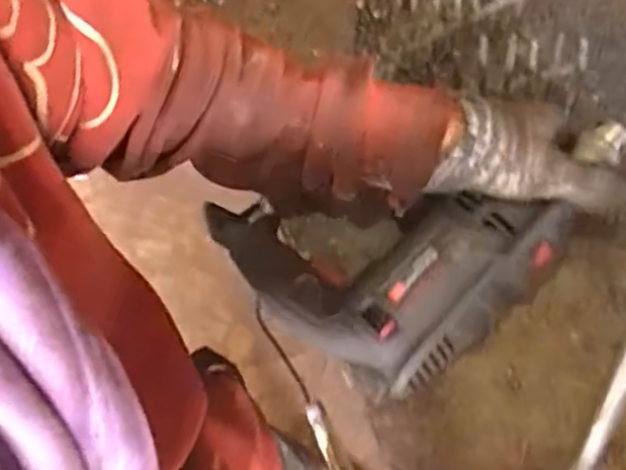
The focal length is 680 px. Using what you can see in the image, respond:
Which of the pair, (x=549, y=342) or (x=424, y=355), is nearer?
(x=424, y=355)

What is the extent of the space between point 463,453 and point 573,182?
0.192 metres

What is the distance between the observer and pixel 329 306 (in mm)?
464

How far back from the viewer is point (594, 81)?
55.2 cm

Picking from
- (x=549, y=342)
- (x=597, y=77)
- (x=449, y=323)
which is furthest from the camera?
(x=597, y=77)

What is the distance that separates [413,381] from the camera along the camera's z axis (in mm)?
446

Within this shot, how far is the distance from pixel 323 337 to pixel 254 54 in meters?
0.196

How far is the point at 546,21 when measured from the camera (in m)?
0.577

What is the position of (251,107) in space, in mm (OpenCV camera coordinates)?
(-33, -74, 394)

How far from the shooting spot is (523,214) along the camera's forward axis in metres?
0.433

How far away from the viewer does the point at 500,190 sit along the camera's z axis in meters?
0.422

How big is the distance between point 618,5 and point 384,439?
1.390ft

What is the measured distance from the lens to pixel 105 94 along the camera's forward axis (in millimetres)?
350

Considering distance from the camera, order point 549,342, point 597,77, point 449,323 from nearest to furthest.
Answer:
1. point 449,323
2. point 549,342
3. point 597,77

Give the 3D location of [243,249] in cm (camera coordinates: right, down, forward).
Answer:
(-4.8, 0.9, 51.4)

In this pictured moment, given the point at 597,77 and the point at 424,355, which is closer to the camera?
the point at 424,355

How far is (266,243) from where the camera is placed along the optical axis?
510 mm

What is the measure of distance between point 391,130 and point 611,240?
8.28 inches

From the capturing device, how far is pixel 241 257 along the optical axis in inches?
20.12

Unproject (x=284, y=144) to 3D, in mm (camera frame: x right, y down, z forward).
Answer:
(-15, -57, 420)

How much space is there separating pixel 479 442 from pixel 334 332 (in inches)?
4.75

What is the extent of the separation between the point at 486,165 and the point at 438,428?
18.3 cm
